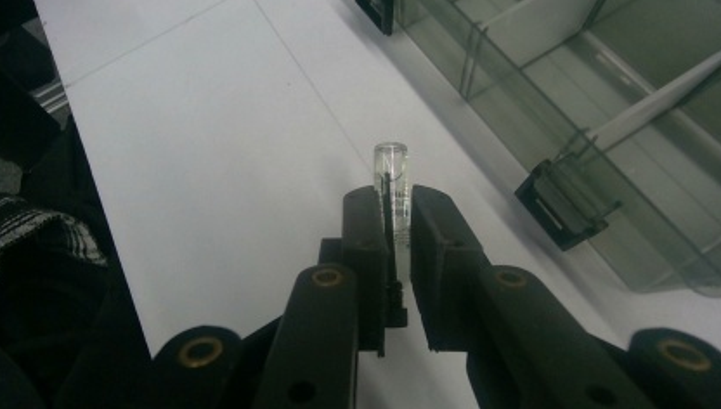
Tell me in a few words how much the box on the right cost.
Can't tell from the photo.
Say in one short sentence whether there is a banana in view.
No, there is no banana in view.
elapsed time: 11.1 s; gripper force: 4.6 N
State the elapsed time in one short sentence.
The elapsed time is 11.1 s.
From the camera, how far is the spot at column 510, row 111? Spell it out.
Thirteen centimetres.
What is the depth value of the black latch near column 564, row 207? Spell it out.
Twelve centimetres.
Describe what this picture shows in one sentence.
A black gripper holds a small clear cylindrical object over a white surface, with a clear compartmented box with black latches to the right.
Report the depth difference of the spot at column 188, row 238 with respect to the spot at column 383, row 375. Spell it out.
Three centimetres.
